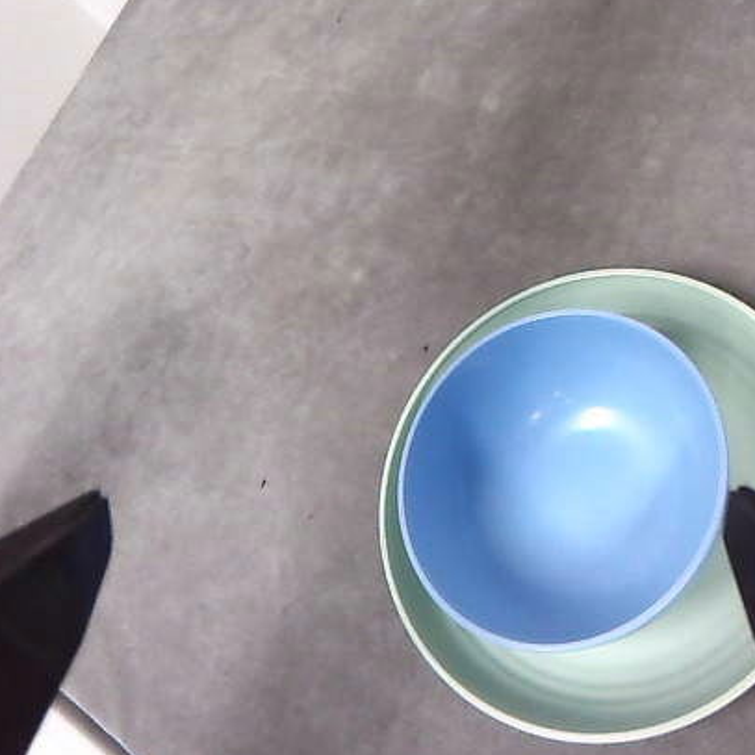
If a crop mistakenly cut the part of the green plate at pixel (x=665, y=678) out of the photo, which half was kept, right or left? Format: JSON Answer: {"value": "left"}
Pushing it away from the image centre, which direction does the green plate at pixel (x=665, y=678) go: right or left? Format: JSON Answer: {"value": "right"}
